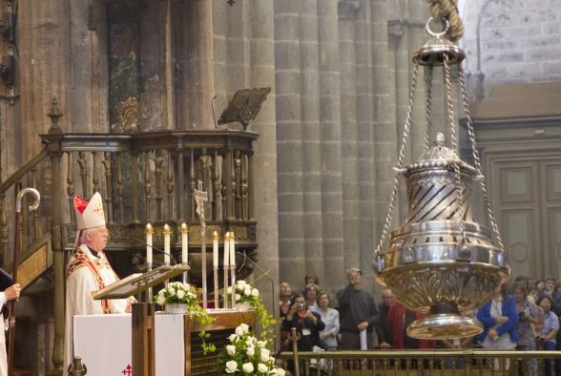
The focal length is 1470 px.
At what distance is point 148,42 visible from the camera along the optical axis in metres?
14.4

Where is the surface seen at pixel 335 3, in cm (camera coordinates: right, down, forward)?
(79, -265, 2112)

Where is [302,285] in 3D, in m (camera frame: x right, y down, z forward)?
(0.31, 1.36, 20.44)

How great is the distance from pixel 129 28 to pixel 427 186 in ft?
23.8

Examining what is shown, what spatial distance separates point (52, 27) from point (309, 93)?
693 cm

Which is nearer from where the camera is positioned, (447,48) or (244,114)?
(447,48)

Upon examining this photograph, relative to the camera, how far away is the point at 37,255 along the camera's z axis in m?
13.0

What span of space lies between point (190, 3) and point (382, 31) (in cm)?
978

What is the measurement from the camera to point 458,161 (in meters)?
7.69

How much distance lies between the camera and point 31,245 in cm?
1301

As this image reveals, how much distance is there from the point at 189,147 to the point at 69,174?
3.64ft

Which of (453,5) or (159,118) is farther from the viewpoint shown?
(159,118)

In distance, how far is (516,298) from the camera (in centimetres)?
1906

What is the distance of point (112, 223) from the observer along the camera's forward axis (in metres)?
13.0

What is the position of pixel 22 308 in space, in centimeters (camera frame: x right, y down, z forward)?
(-240, 112, 1358)

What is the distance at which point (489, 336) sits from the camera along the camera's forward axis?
53.8 ft

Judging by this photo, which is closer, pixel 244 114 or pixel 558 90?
pixel 244 114

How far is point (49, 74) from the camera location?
1392cm

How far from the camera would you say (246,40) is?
17.2 meters

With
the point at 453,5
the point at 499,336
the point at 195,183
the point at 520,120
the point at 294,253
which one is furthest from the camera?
the point at 520,120

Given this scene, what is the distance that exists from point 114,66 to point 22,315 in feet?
8.56

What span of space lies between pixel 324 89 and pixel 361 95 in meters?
2.66

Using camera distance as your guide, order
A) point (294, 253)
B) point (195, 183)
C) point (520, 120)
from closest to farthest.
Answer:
point (195, 183) → point (294, 253) → point (520, 120)
